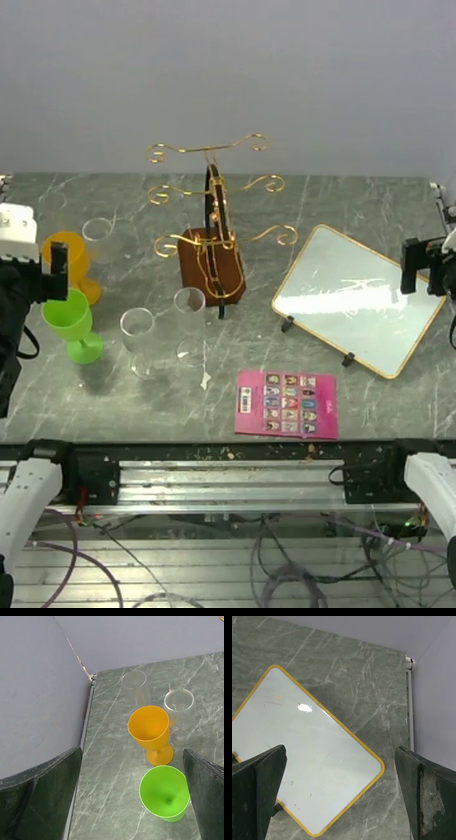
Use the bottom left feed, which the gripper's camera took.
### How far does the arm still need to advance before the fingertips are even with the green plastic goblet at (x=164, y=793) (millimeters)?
62 mm

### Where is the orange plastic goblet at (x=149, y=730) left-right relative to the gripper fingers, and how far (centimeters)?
3.3 cm to the right

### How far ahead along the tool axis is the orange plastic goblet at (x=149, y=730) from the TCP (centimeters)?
19.6 cm

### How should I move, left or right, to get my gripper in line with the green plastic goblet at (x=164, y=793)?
right

